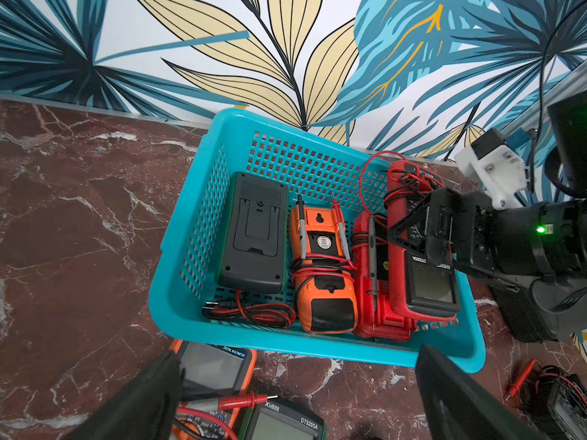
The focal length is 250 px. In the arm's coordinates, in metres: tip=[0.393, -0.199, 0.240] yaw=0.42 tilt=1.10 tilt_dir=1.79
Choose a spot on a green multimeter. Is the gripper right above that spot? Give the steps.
Green multimeter: at (277, 419)
Where the gripper would land: (227, 381)
Offset right in the picture ≈ 0.056 m
Offset up in the picture ≈ -0.029 m
Picture right, in the arm's axes = (cos(yaw), sin(yaw)) = (cos(0.42), sin(0.42)) = (0.913, 0.408)
Picture up, in the arm's axes = (-sin(yaw), cos(yaw)) = (-0.408, 0.913)
Move = offset right · picture right + offset up · picture up = 0.056 · (0.913, 0.408) + (-0.029) · (-0.408, 0.913) = (0.063, -0.004) m
Goal = tip + move = (0.393, -0.199) + (0.063, -0.004) = (0.456, -0.203) m
Distance to move = √(0.063² + (-0.004)²) = 0.063 m
Lined up (within 0.02 m)? 0.063 ≥ 0.02, so no
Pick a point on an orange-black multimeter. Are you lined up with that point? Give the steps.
Orange-black multimeter: at (216, 367)
Where the gripper would land: (227, 381)
Offset right in the picture ≈ -0.013 m
Offset up in the picture ≈ 0.011 m
Picture right, in the arm's axes = (cos(yaw), sin(yaw)) = (cos(0.42), sin(0.42)) = (0.913, 0.408)
Picture up, in the arm's axes = (-sin(yaw), cos(yaw)) = (-0.408, 0.913)
Move = offset right · picture right + offset up · picture up = -0.013 · (0.913, 0.408) + 0.011 · (-0.408, 0.913) = (-0.016, 0.005) m
Goal = tip + move = (0.393, -0.199) + (-0.016, 0.005) = (0.377, -0.194) m
Distance to move = √((-0.016)² + 0.005²) = 0.017 m
Lined up (within 0.02 m)? 0.017 < 0.02, so yes
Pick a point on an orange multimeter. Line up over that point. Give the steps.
Orange multimeter: at (321, 264)
Where the gripper would land: (227, 381)
Offset right in the picture ≈ 0.098 m
Offset up in the picture ≈ 0.123 m
Picture right, in the arm's axes = (cos(yaw), sin(yaw)) = (cos(0.42), sin(0.42)) = (0.913, 0.408)
Picture up, in the arm's axes = (-sin(yaw), cos(yaw)) = (-0.408, 0.913)
Move = offset right · picture right + offset up · picture up = 0.098 · (0.913, 0.408) + 0.123 · (-0.408, 0.913) = (0.039, 0.152) m
Goal = tip + move = (0.393, -0.199) + (0.039, 0.152) = (0.432, -0.047) m
Distance to move = √(0.039² + 0.152²) = 0.157 m
Already lined up (within 0.02 m)? 0.157 ≥ 0.02, so no
